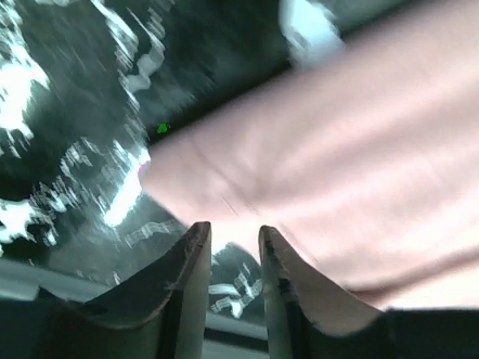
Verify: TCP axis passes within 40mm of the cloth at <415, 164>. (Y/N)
N
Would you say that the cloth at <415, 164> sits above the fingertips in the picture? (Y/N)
Y
